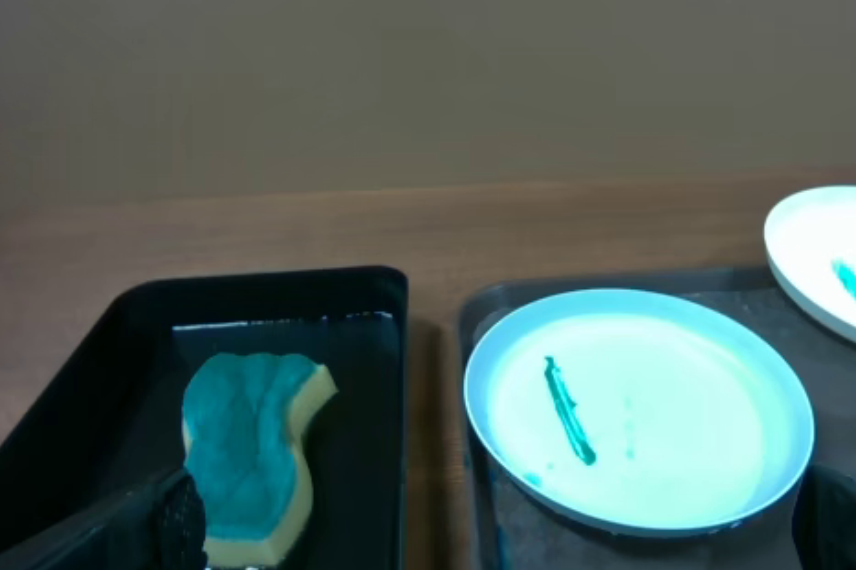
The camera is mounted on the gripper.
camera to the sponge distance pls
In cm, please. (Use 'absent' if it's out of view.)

28.0 centimetres.

